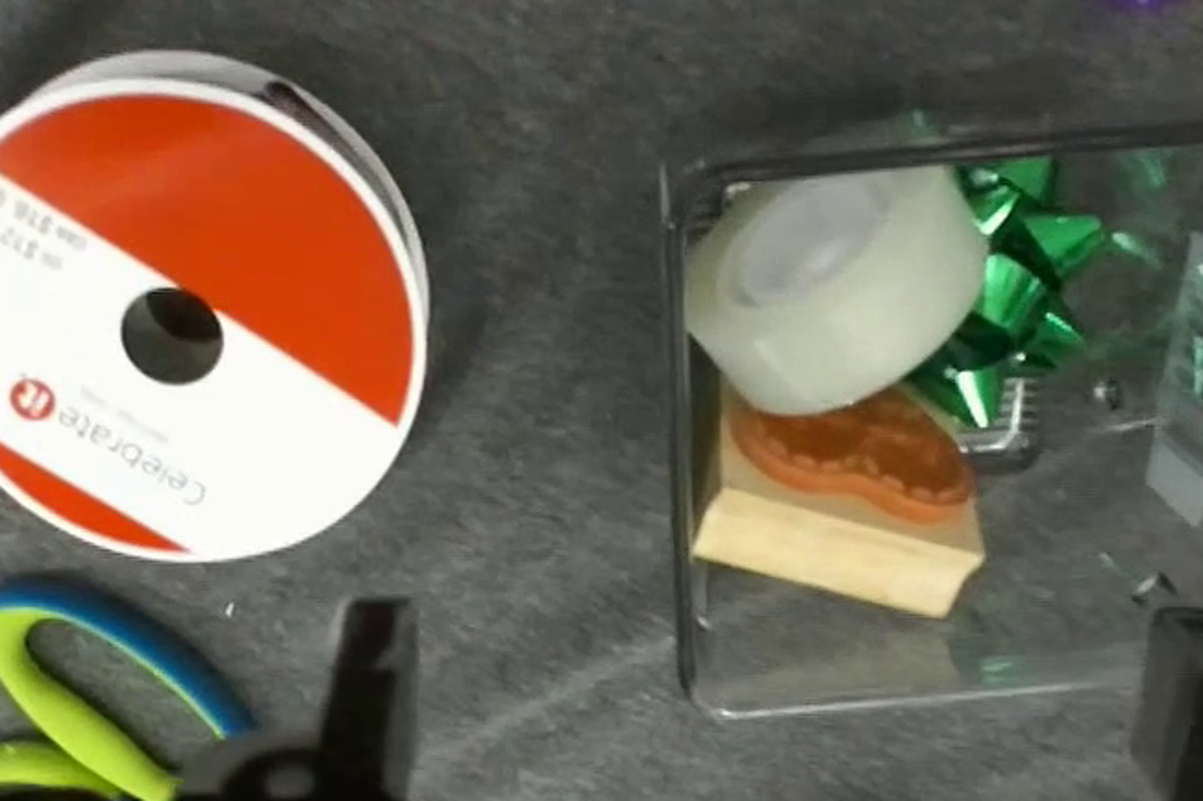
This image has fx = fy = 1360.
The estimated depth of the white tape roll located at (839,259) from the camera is 22.9 cm.
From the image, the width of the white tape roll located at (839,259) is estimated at 5.0 cm.
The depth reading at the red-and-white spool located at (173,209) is 25.6 cm.
